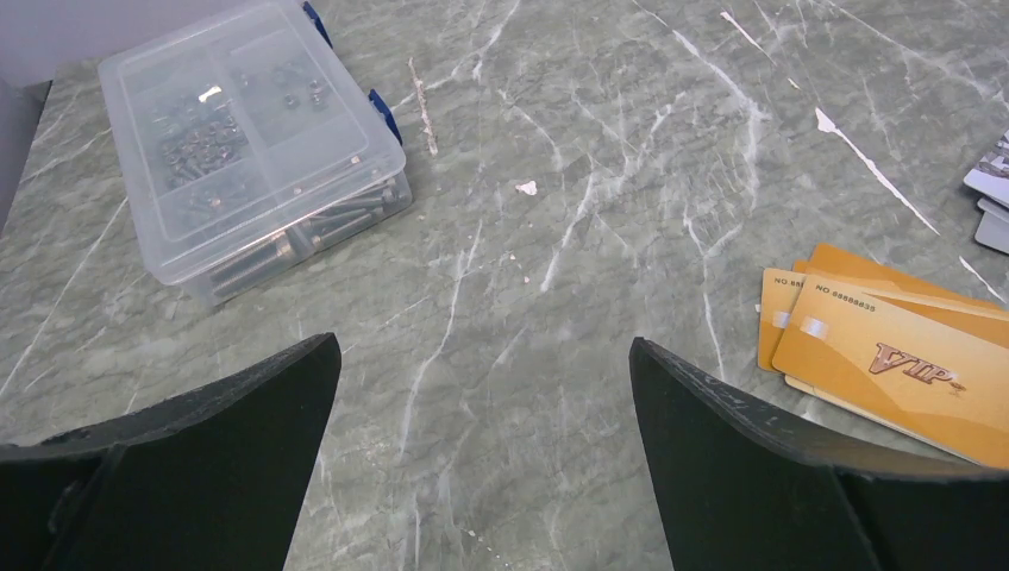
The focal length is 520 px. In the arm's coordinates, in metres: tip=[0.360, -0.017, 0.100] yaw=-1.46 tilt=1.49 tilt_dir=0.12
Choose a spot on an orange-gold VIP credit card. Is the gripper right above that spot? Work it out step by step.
Orange-gold VIP credit card: at (913, 371)
Going straight down, the gripper lands at: (514, 442)
Offset right in the image: about 0.167 m
Offset up in the image: about 0.022 m
Image right, in the arm's axes = (cos(yaw), sin(yaw)) = (cos(-1.46), sin(-1.46)) = (0.111, -0.994)
Image up, in the arm's axes = (-sin(yaw), cos(yaw)) = (0.994, 0.111)
Move = offset right * image right + offset up * image up = 0.167 * (0.111, -0.994) + 0.022 * (0.994, 0.111) = (0.040, -0.164) m
Goal = tip + move = (0.360, -0.017) + (0.040, -0.164) = (0.400, -0.181) m
Length of the move = sqrt(0.040^2 + (-0.164)^2) = 0.169 m
Lined up (within 0.02 m)? 0.169 >= 0.02, so no
